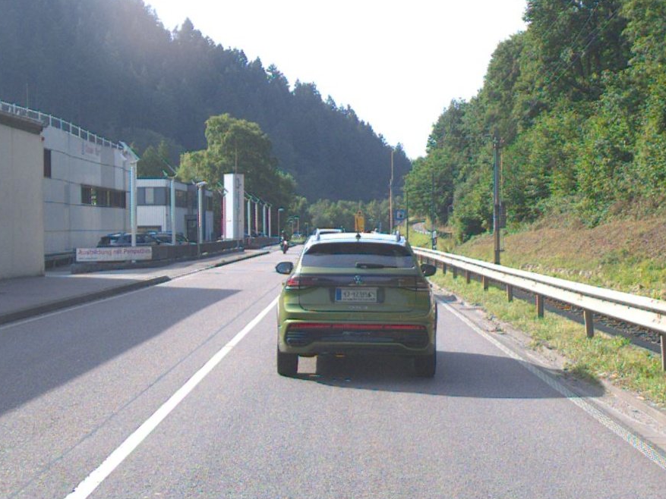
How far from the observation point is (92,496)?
23.0 feet

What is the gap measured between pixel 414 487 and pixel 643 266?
37393 millimetres

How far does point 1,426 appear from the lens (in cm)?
954

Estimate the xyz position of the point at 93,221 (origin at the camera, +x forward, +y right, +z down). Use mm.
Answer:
(77245, -15022, -1695)

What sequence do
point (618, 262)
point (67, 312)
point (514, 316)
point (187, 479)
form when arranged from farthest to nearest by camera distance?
point (618, 262), point (67, 312), point (514, 316), point (187, 479)

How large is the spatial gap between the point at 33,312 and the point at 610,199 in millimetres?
50790

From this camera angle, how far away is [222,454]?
8.52m

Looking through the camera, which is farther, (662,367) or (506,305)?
(506,305)

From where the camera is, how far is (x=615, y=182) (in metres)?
65.4

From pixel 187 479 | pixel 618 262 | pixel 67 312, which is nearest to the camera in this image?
pixel 187 479

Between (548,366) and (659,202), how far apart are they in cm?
4296

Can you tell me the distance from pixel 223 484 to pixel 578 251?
53.2 metres

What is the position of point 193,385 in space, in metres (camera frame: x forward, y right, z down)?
(12.15, -1.37, 1.28)

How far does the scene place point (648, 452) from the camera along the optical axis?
8.70 metres

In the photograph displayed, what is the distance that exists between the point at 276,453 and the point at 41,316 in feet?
45.1

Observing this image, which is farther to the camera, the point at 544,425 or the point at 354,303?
the point at 354,303

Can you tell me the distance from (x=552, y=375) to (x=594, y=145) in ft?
180

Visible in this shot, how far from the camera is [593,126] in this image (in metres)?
72.6

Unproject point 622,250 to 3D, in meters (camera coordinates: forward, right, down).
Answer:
(48.35, 11.47, 0.05)

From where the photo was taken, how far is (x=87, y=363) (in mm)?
14165

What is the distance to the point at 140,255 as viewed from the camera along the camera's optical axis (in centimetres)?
4877

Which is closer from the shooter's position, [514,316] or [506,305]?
[514,316]

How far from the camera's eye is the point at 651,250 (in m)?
46.4
